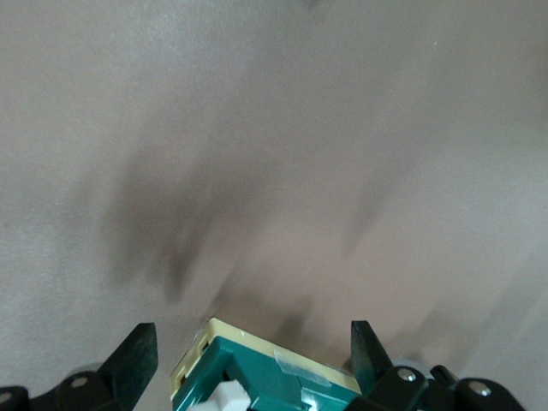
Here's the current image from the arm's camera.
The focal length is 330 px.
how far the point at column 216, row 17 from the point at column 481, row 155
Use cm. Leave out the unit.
17.7
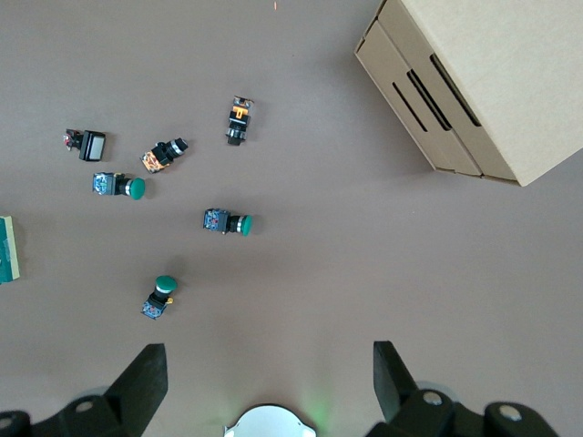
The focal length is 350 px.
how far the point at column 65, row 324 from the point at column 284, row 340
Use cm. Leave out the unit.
43.3
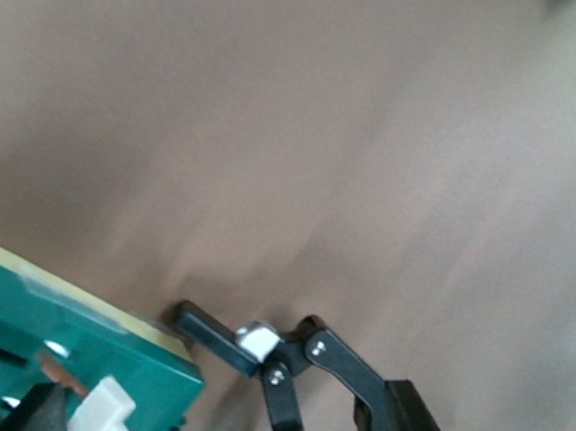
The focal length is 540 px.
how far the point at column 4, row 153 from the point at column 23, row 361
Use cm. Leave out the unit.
6.6
